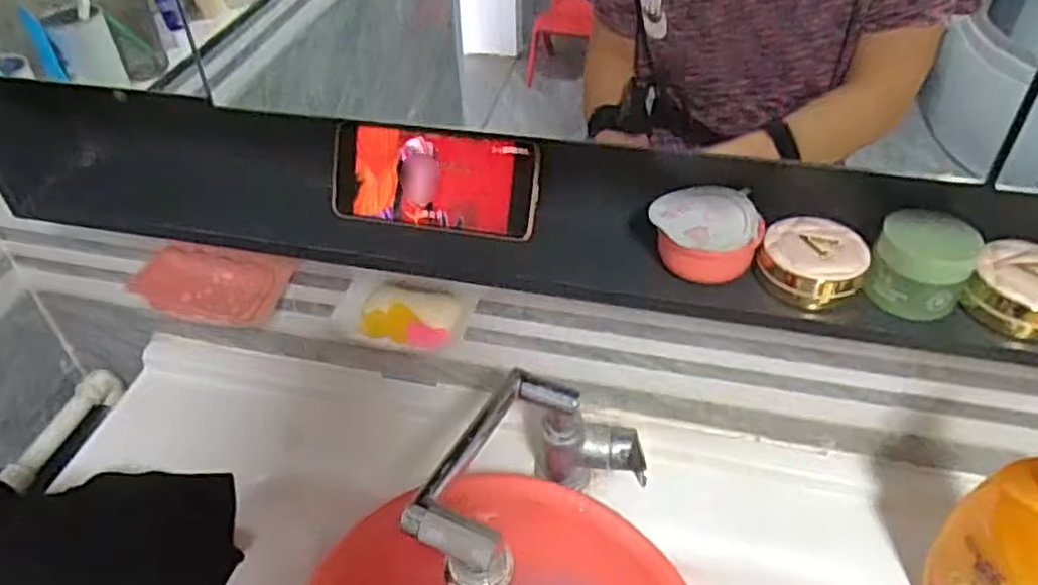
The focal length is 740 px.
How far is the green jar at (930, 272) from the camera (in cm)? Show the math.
Edges: (941, 212), (901, 317)
Real size across the view ≈ 7.8 cm
Size in the image = √((941 - 901)² + (317 - 212)²) = 112 px
Distance from the camera = focal length · real size / size in the image = 740 · 7.8 / 112 = 51.5 cm
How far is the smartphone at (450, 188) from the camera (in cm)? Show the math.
Edges: (334, 166), (538, 192)
Real size across the view ≈ 16.4 cm
Size in the image = √((538 - 334)² + (192 - 166)²) = 206 px
Distance from the camera = focal length · real size / size in the image = 740 · 16.4 / 206 = 58.9 cm
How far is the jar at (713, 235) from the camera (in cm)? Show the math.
Edges: (649, 221), (765, 221)
Real size across the view ≈ 8.5 cm
Size in the image = 765 - 649 = 116 px
Distance from the camera = focal length · real size / size in the image = 740 · 8.5 / 116 = 54.2 cm
